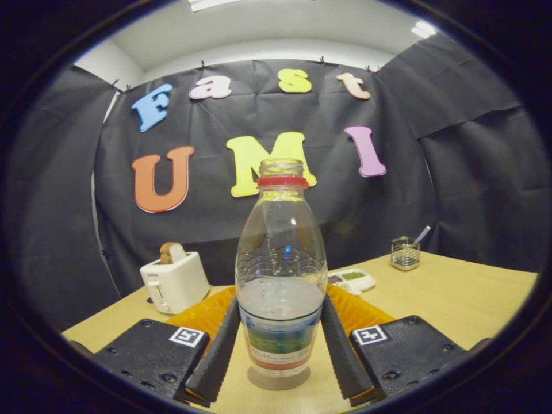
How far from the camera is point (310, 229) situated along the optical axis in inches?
4.18

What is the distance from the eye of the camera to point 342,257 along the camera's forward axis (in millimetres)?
730

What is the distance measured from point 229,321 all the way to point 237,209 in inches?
25.26

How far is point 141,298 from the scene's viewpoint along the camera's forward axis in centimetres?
47.1

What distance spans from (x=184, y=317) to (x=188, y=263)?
0.443m

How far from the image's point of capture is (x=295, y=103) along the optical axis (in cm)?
80.9

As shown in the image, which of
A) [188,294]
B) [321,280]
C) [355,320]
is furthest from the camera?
[188,294]

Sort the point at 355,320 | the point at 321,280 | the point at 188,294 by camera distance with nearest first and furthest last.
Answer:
1. the point at 355,320
2. the point at 321,280
3. the point at 188,294

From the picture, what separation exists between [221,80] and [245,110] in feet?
1.054

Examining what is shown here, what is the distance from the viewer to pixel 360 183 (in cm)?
77.7

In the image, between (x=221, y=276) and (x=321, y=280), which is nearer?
(x=321, y=280)

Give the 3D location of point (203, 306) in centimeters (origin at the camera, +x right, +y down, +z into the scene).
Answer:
(-4.8, 7.4, 10.0)

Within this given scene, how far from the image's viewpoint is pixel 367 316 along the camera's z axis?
0.262ft

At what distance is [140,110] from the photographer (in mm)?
722

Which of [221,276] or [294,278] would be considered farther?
[221,276]

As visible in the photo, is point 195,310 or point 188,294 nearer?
point 195,310

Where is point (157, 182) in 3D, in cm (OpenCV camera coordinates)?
(-51.7, -12.7, 70.0)

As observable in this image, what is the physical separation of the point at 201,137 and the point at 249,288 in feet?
2.726

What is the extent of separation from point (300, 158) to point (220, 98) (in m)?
0.555

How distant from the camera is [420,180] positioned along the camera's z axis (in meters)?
0.815

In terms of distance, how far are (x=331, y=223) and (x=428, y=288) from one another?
1.595 ft

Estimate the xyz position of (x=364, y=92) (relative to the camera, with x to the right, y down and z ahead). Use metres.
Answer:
(0.536, -0.819, 0.855)

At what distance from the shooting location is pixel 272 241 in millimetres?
99
